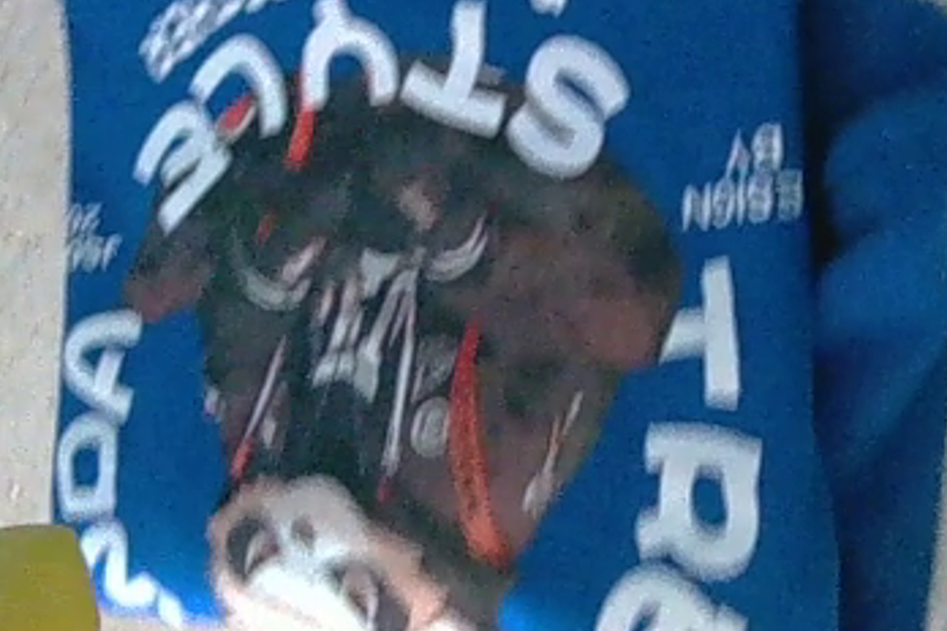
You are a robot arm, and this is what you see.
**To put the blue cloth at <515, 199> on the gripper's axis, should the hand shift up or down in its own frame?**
Down

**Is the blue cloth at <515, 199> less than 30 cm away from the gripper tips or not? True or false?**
True

